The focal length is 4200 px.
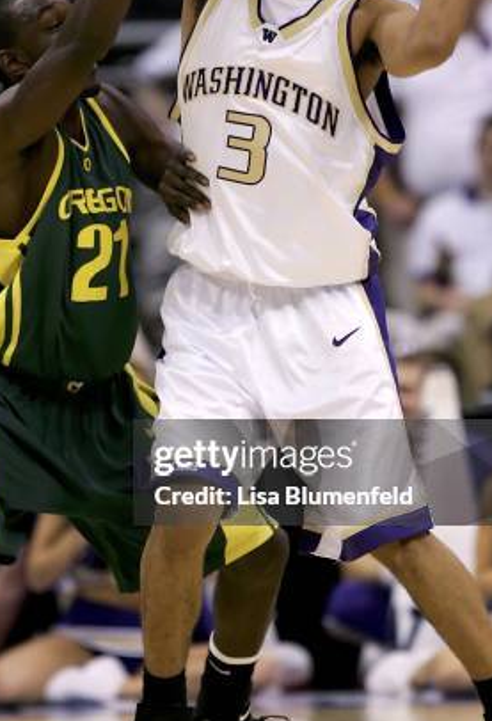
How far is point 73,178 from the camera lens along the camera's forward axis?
33.5ft

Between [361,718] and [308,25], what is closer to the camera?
[308,25]

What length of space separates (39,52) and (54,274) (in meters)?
0.56

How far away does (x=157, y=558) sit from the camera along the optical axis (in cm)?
974

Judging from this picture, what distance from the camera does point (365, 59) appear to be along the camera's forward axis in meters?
9.98

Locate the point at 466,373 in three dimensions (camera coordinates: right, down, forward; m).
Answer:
(0.90, 0.05, 17.15)

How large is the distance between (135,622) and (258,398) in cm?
530

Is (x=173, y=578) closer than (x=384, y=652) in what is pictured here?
Yes

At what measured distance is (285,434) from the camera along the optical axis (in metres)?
10.0

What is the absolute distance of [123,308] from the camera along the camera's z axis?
1027 centimetres

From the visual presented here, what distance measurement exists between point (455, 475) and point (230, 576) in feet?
13.7

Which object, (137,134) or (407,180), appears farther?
(407,180)

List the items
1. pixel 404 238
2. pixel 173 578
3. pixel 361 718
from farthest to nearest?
pixel 404 238 > pixel 361 718 > pixel 173 578

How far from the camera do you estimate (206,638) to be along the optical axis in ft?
49.2

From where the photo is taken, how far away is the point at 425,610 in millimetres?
9843

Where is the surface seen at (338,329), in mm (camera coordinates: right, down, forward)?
(218, -74, 9932)

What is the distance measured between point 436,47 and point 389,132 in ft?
2.19

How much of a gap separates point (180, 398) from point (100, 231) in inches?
23.3

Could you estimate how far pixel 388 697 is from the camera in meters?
14.6

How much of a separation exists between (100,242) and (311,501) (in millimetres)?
838

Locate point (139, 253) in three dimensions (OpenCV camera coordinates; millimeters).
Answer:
(-504, -508, 19834)

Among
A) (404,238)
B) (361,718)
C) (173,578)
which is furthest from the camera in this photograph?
(404,238)

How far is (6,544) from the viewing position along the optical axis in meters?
9.91
